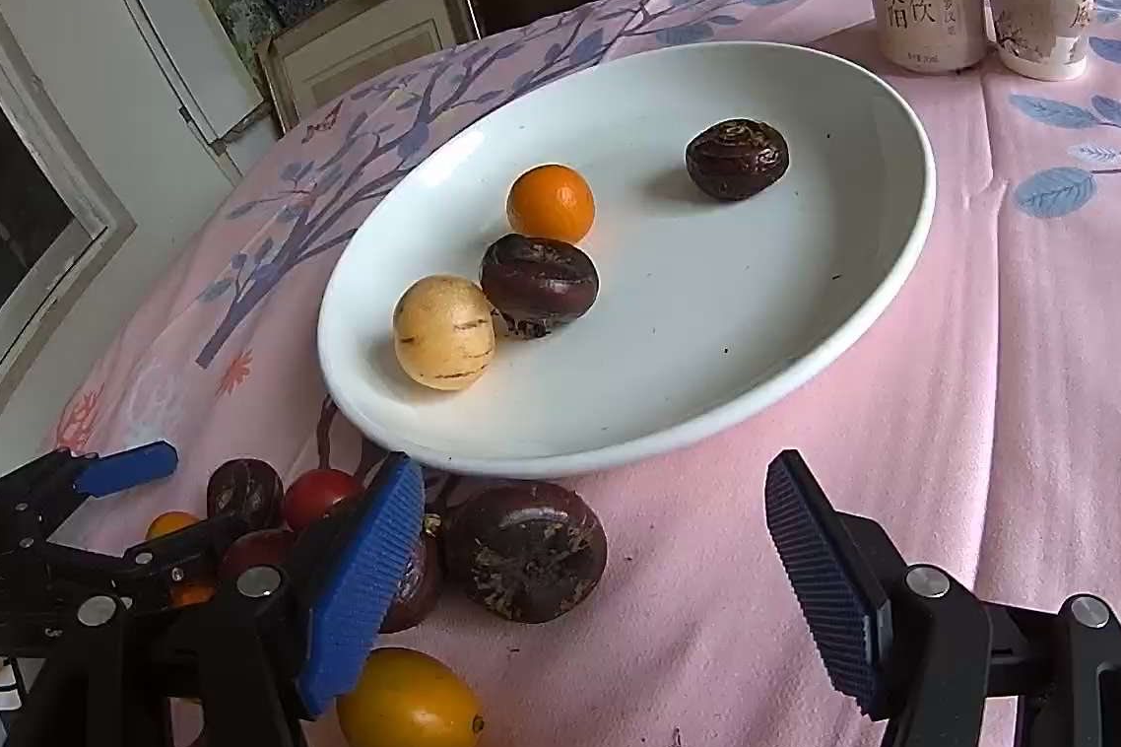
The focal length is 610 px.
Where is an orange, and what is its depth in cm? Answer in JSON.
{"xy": [552, 200], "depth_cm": 24.2}
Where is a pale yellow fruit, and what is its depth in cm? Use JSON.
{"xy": [442, 329], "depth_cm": 19.5}
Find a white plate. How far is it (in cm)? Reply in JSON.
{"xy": [721, 306], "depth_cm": 20.6}
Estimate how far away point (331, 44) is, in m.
1.24
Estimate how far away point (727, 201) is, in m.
0.25
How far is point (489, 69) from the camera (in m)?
0.50
